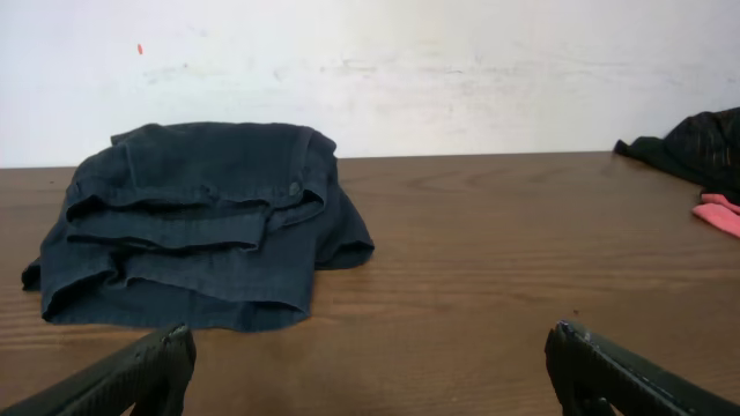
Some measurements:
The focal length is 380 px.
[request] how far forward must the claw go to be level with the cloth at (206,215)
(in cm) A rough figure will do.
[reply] About 25 cm.
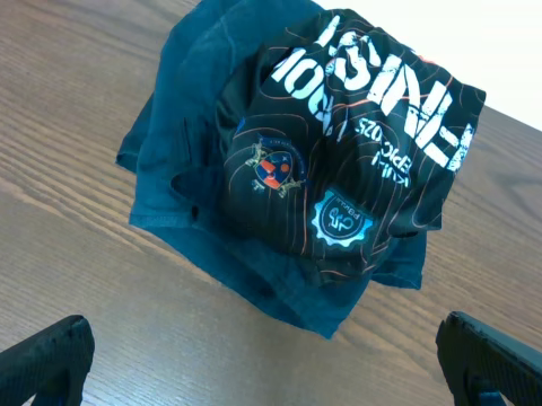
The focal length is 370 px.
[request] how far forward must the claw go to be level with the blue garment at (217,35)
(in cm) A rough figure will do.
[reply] About 30 cm.
